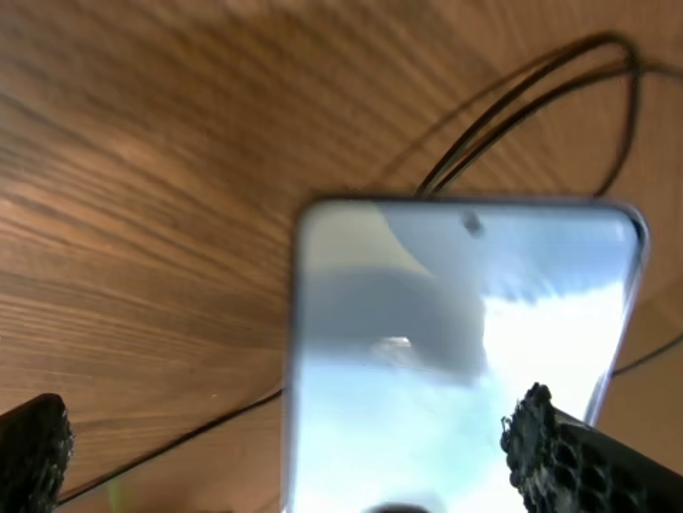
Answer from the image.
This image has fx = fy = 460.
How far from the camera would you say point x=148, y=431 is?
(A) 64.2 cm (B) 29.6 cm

(B)

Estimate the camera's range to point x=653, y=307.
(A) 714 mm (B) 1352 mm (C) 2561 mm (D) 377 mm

(A)

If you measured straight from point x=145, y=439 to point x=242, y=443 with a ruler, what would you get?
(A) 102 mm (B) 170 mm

(A)

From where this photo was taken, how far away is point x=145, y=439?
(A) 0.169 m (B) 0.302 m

(B)

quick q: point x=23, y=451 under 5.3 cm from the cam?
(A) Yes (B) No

(B)

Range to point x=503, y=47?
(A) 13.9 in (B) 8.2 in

(B)

